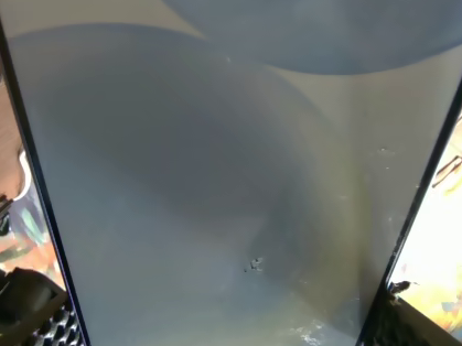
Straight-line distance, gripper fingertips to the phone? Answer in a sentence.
The gap is 2.2 inches.
